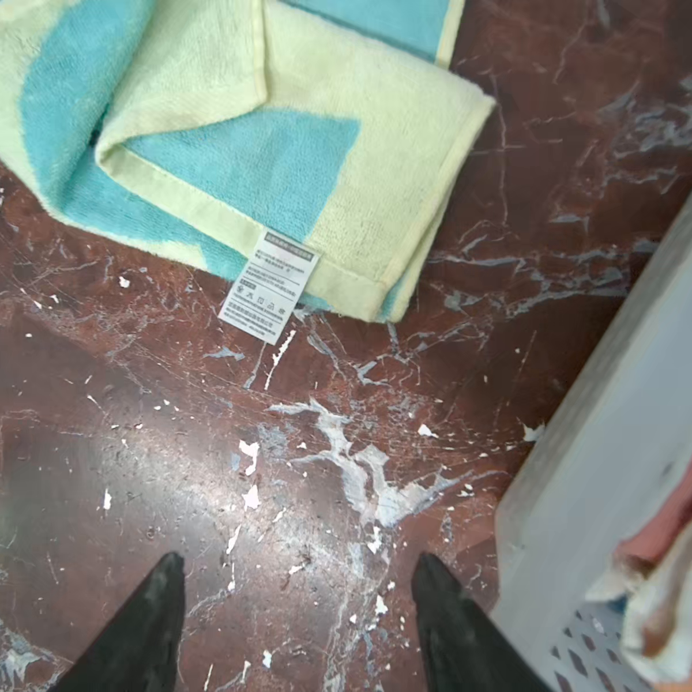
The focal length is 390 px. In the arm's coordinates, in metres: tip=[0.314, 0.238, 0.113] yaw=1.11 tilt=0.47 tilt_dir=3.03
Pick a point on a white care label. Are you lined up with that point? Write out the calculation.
White care label: pixel (260, 301)
Going straight down, the gripper lands at: (325, 447)
Offset right in the image ≈ -0.031 m
Offset up in the image ≈ 0.069 m
Image right, in the arm's axes = (cos(yaw), sin(yaw)) = (cos(1.11), sin(1.11)) = (0.445, 0.896)
Image up, in the arm's axes = (-sin(yaw), cos(yaw)) = (-0.896, 0.445)
Move = offset right × image right + offset up × image up = -0.031 × (0.445, 0.896) + 0.069 × (-0.896, 0.445) = (-0.076, 0.003) m
Target = tip + move = (0.314, 0.238) + (-0.076, 0.003) = (0.238, 0.241) m
Distance to move = √((-0.076)² + 0.003²) = 0.076 m
Lined up (within 0.02 m)? 0.076 ≥ 0.02, so no
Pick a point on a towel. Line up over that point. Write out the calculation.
Towel: pixel (191, 126)
Going straight down, the gripper lands at: (325, 447)
Offset right in the image ≈ -0.063 m
Offset up in the image ≈ 0.146 m
Image right, in the arm's axes = (cos(yaw), sin(yaw)) = (cos(1.11), sin(1.11)) = (0.445, 0.896)
Image up, in the arm's axes = (-sin(yaw), cos(yaw)) = (-0.896, 0.445)
Move = offset right × image right + offset up × image up = -0.063 × (0.445, 0.896) + 0.146 × (-0.896, 0.445) = (-0.159, 0.009) m
Target = tip + move = (0.314, 0.238) + (-0.159, 0.009) = (0.155, 0.247) m
Distance to move = √((-0.159)² + 0.009²) = 0.159 m
Lined up to begin with (within 0.02 m)? 0.159 ≥ 0.02, so no
